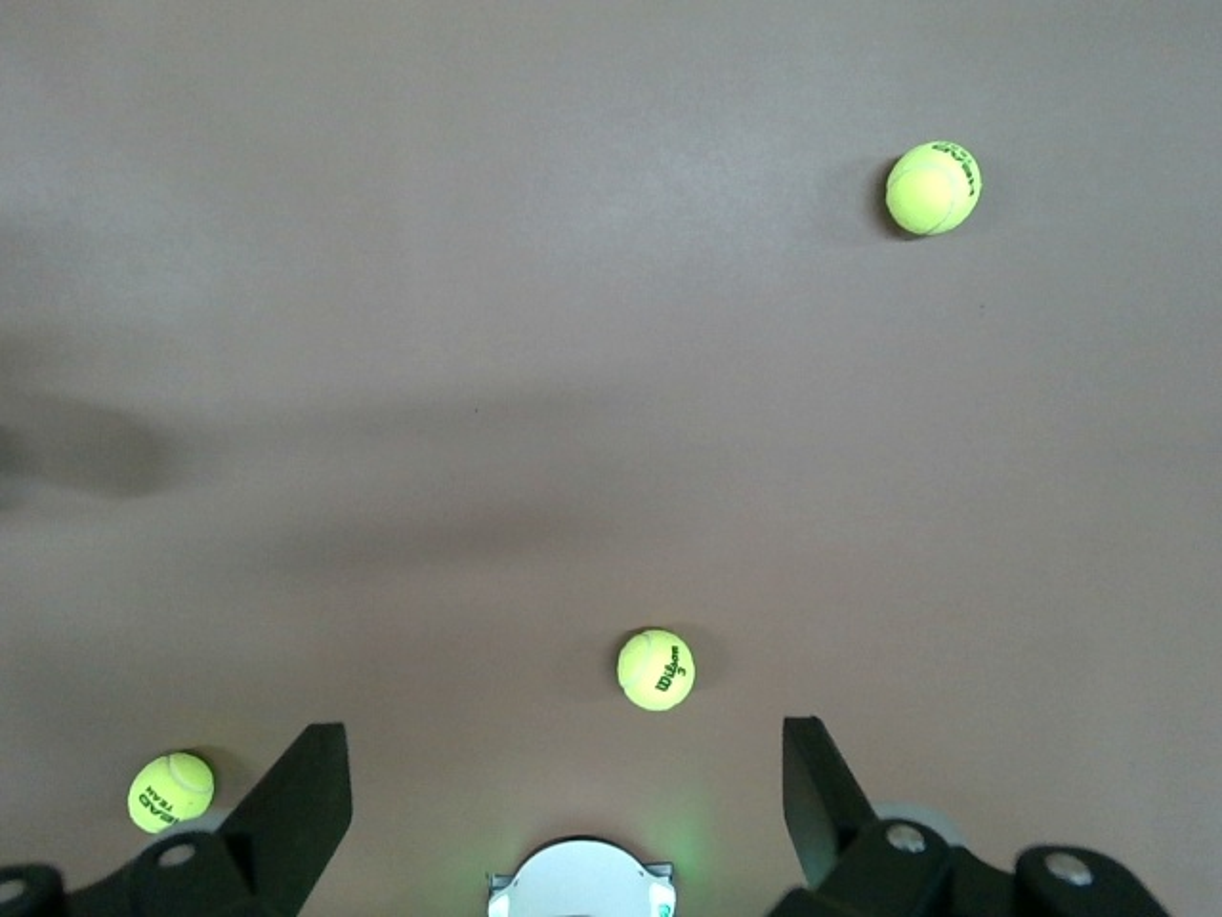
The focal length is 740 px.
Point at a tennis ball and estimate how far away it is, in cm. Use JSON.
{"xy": [936, 182], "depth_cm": 53.7}
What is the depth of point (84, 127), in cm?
56.2
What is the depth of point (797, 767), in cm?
13.6
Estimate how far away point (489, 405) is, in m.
0.625
